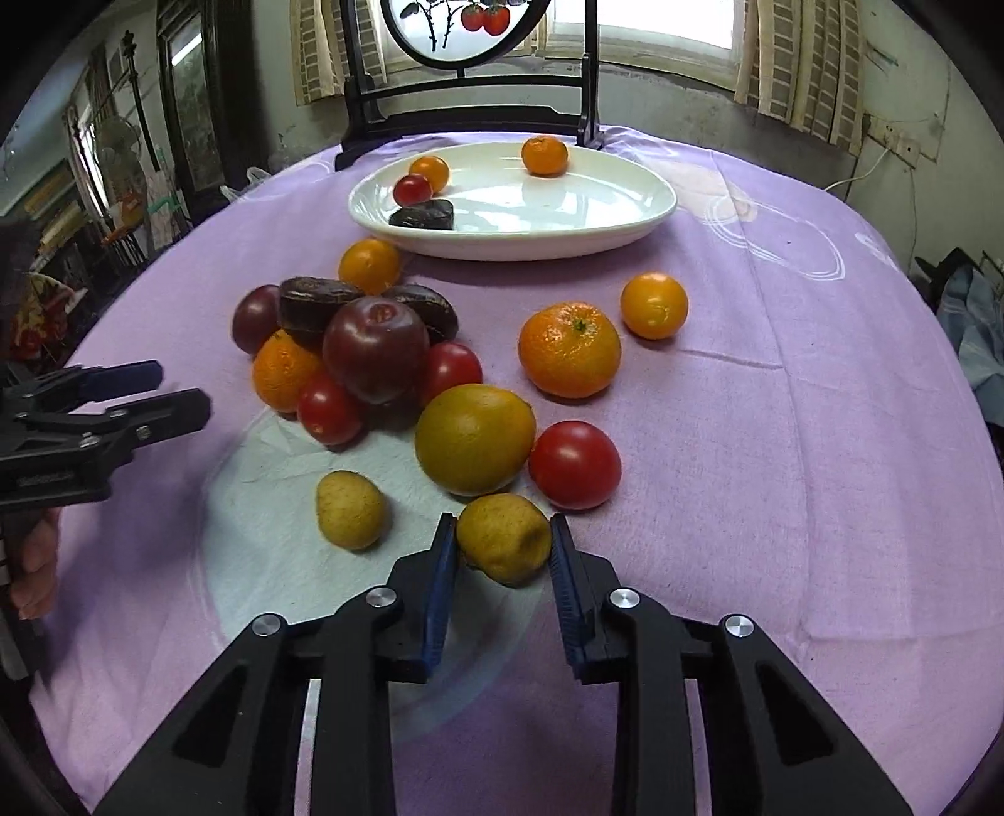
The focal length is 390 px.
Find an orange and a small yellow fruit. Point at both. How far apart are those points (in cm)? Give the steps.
Orange: pixel (570, 344), depth ≈ 14.5 cm
Small yellow fruit: pixel (503, 533), depth ≈ 10.7 cm
Difference across the image ≈ 6.7 cm
Depth difference = 14.5 − 10.7 = 3.8 cm
Distance = √(difference across the image² + depth difference²) = √(6.7² + 3.8²) = 7.7 cm
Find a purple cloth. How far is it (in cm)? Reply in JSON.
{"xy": [810, 483], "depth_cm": 12.9}
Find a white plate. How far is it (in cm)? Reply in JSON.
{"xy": [608, 202], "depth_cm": 27.3}
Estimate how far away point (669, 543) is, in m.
0.12
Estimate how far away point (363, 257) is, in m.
0.19
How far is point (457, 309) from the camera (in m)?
0.20
